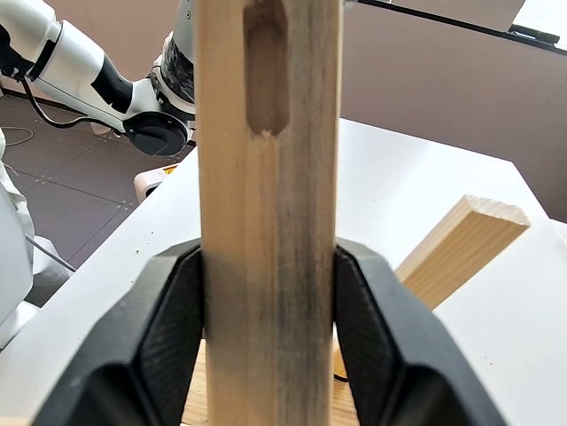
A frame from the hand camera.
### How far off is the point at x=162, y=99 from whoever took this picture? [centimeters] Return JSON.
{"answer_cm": 34.1}

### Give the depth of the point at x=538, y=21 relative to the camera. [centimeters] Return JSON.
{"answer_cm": 106.0}

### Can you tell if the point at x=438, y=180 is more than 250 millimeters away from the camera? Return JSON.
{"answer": true}

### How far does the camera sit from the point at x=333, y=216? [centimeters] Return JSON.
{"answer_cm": 8.3}

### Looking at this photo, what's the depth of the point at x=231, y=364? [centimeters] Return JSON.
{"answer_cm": 8.4}

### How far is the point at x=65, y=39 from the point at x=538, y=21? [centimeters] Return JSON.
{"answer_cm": 164.9}

